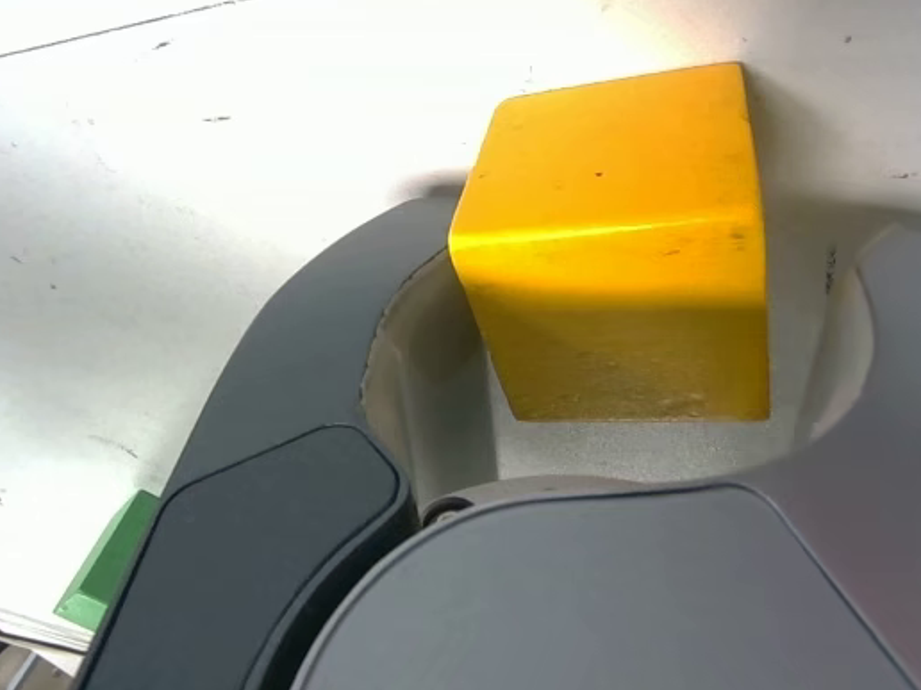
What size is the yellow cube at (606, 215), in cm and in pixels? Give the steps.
True size ~ 5.3 cm
Edges: (601, 85), (614, 420)
Size in the image = sqrt((614 - 601)**2 + (420 - 85)**2) = 335 px
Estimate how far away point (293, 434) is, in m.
0.07
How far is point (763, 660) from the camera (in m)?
0.05
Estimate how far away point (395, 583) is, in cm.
5.7
